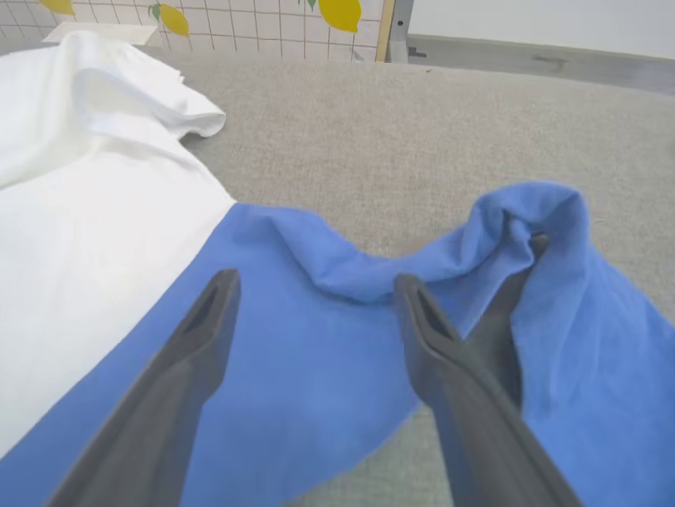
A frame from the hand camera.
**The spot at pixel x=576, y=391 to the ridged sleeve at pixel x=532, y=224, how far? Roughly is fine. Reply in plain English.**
They're about 7 centimetres apart.

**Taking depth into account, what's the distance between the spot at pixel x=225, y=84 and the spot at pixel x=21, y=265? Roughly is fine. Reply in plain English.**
Close to 19 centimetres.

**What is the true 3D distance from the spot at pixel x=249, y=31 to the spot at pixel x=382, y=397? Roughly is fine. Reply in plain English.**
My estimate is 81 centimetres.

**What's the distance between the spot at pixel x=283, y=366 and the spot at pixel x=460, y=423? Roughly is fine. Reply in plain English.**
approx 11 centimetres

